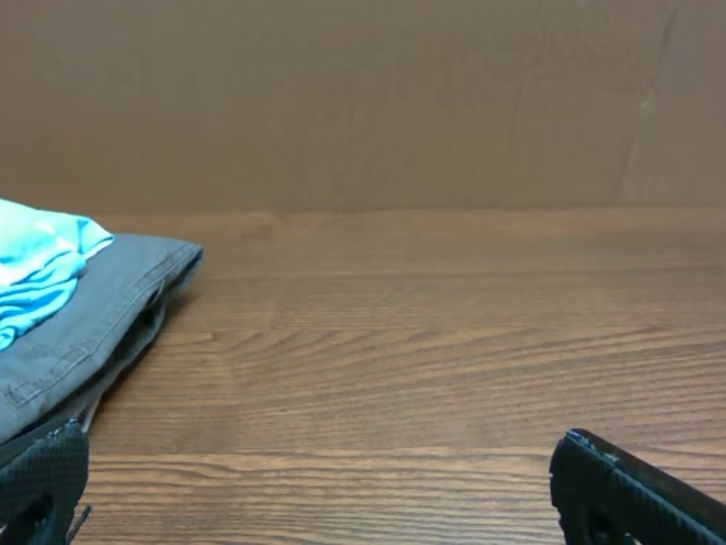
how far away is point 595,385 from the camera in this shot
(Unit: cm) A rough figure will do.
About 36 cm.
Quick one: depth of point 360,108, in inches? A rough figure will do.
About 22 in.
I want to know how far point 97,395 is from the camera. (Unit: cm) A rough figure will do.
About 31 cm.
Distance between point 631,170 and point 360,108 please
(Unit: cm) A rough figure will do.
About 34 cm.
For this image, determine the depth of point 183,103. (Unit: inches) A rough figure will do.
About 21 in.
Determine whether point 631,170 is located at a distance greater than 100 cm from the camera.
No.
